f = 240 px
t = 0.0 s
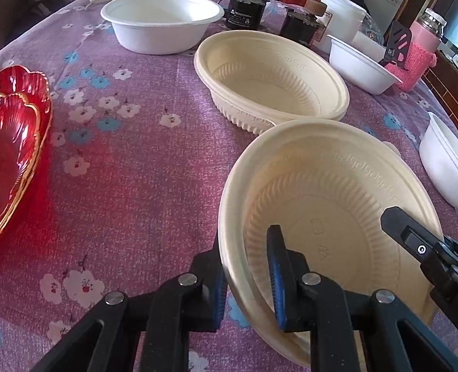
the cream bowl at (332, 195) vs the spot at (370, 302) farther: The cream bowl at (332, 195)
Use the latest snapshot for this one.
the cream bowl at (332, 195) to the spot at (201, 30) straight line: 21.7 cm
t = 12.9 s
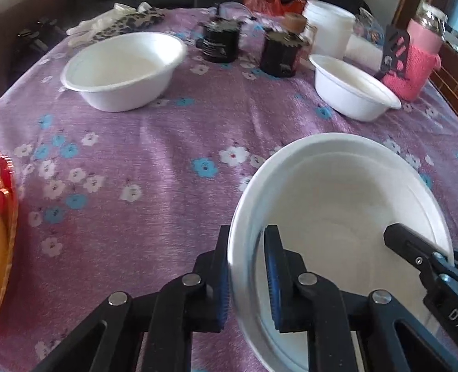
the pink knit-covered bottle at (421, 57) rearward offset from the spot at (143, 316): 18.7 cm
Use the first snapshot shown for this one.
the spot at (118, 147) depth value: 17.0 cm
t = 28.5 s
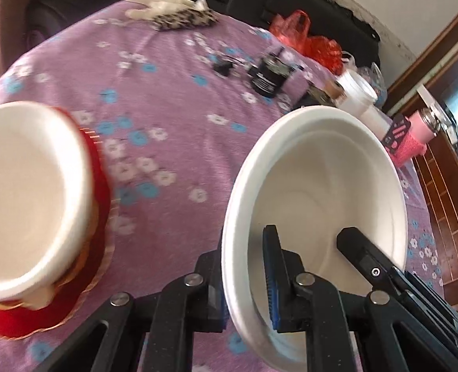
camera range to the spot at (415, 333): 4.6 cm
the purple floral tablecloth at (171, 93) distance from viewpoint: 31.4 cm
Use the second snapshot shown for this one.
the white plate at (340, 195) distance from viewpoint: 15.3 cm
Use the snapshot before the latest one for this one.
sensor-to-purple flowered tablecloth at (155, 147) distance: 22.2 cm
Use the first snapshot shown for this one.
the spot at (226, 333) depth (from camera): 11.9 cm
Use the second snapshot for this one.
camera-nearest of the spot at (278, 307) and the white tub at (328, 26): The spot at (278, 307)
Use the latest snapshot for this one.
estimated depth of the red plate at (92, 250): 15.0 cm
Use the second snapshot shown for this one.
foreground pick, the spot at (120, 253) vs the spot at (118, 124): The spot at (120, 253)
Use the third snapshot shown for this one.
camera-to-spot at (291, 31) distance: 89.8 cm
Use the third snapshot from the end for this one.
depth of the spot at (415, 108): 33.1 cm
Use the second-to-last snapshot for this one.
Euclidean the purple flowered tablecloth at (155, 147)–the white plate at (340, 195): 16.7 cm
